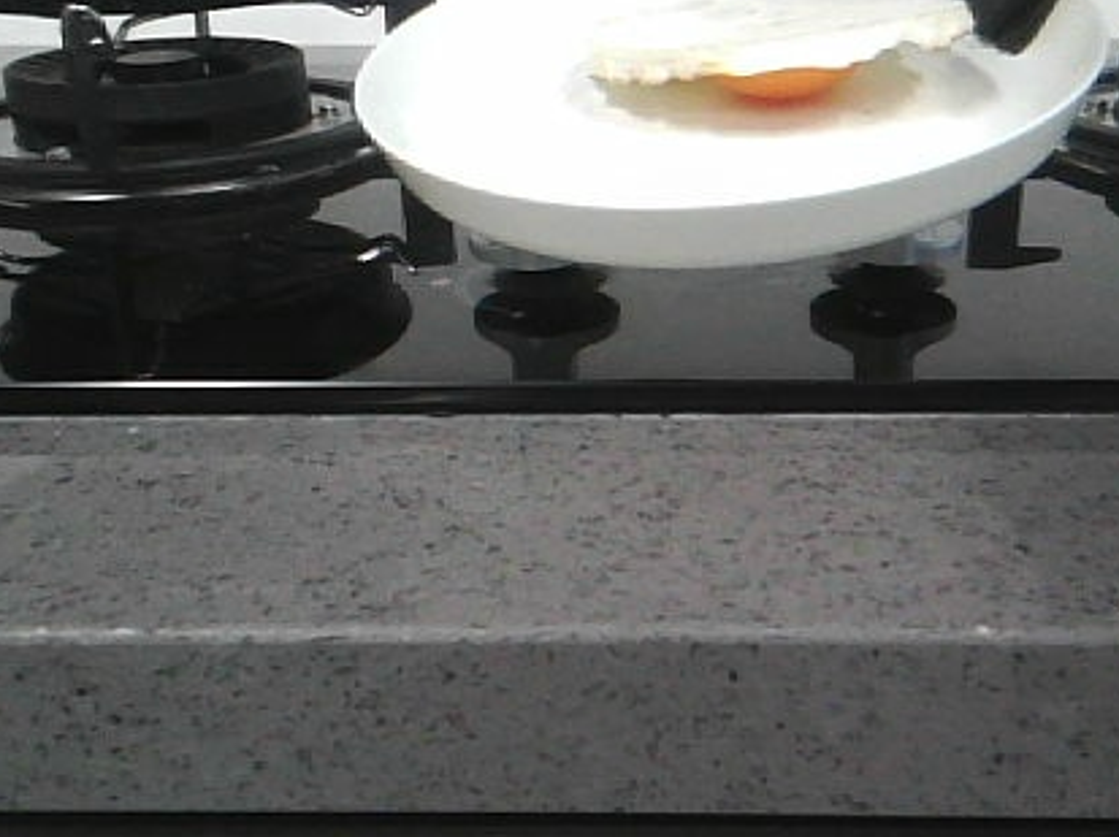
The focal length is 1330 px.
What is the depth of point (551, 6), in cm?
40.1
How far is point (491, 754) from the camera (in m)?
0.24
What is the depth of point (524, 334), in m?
0.36
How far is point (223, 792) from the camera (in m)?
0.24
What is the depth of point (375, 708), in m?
0.24
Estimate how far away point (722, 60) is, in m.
0.30
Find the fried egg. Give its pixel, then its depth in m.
(768, 47), 0.303 m
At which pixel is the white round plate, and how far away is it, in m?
(478, 77), 0.378 m
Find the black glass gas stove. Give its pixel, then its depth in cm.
(120, 215), 44.9 cm
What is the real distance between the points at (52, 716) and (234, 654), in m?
0.04
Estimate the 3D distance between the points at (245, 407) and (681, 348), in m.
0.56
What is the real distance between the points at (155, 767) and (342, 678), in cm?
4.2
